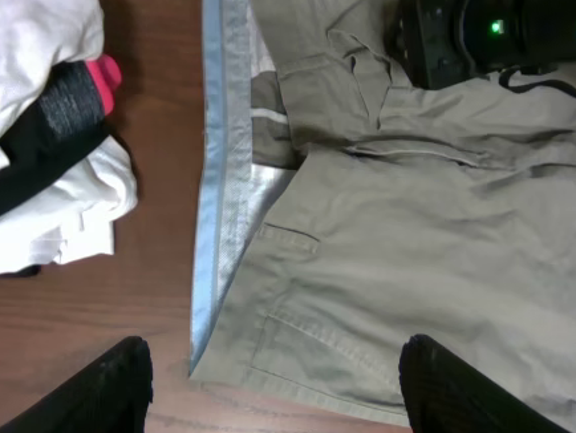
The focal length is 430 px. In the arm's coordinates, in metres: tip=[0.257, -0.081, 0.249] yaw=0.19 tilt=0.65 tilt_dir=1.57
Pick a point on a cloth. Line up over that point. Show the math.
Cloth: pixel (465, 230)
Spot straight below the gripper: (230, 303)
Error right in the image ≈ 0.207 m
Error up in the image ≈ 0.065 m
Image right, in the arm's axes = (cos(yaw), sin(yaw)) = (cos(0.19), sin(0.19)) = (0.982, 0.189)
Image up, in the arm's axes = (-sin(yaw), cos(yaw)) = (-0.189, 0.982)
Move = error right * image right + error up * image up = 0.207 * (0.982, 0.189) + 0.065 * (-0.189, 0.982) = (0.191, 0.103) m
Target = tip + move = (0.257, -0.081) + (0.191, 0.103) = (0.448, 0.022) m
Length of the move = sqrt(0.191^2 + 0.103^2) = 0.217 m
Lined up already (within 0.02 m)? 0.217 >= 0.02, so no
